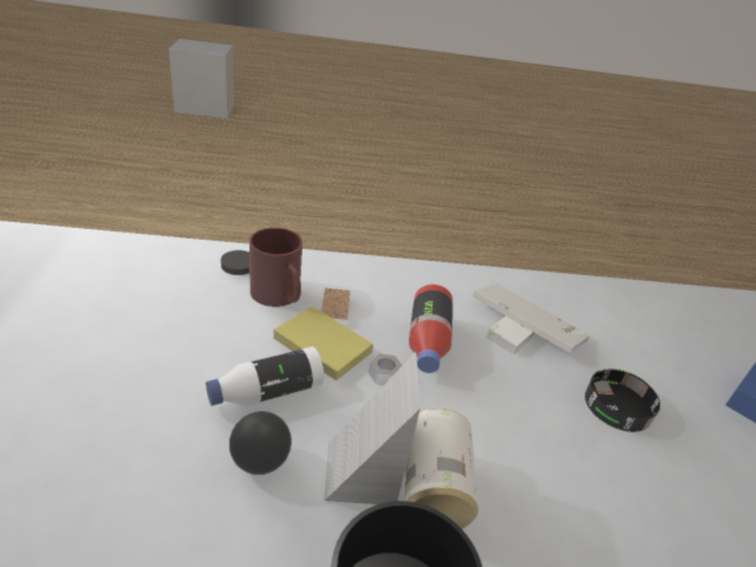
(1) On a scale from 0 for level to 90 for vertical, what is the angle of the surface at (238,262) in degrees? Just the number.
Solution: 1
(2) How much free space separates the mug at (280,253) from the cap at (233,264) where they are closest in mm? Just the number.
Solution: 24
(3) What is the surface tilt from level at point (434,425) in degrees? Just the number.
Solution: 20
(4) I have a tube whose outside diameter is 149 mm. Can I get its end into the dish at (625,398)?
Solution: nope
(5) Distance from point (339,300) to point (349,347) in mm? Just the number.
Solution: 117
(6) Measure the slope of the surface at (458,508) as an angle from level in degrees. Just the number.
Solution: 90
